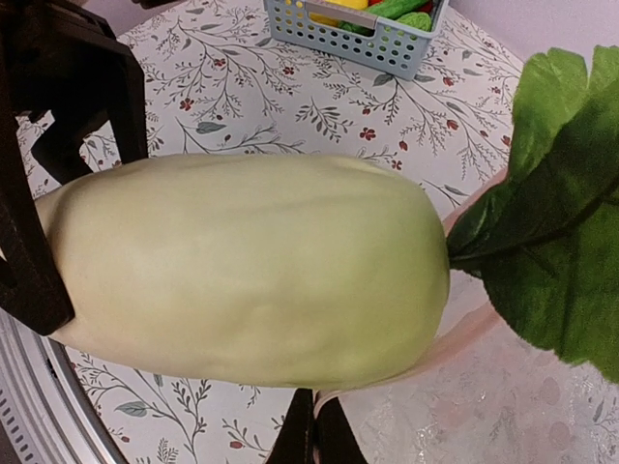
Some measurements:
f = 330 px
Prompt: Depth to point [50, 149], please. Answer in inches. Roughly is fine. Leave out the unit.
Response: 5

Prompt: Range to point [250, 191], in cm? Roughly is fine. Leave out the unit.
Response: 6

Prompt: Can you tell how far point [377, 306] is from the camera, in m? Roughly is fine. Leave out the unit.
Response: 0.06

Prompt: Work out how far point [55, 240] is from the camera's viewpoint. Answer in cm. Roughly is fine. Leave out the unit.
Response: 6

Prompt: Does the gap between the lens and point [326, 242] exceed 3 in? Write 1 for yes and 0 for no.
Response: 0

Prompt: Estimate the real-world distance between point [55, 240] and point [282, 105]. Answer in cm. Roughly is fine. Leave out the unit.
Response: 31

